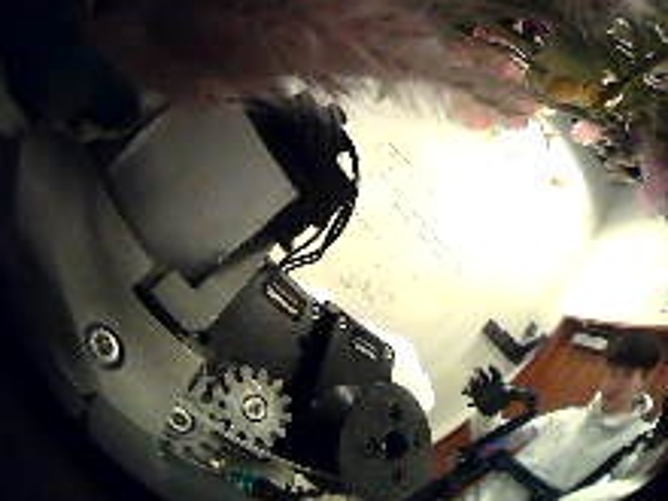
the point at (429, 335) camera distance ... 4.5 ft.
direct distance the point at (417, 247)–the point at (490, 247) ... 1.6 ft.
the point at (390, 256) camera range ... 4.5 ft.
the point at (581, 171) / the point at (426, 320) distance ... 5.9 ft.
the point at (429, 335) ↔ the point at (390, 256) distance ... 1.8 ft.
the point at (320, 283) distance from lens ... 4.6 ft.
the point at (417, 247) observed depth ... 4.4 ft.
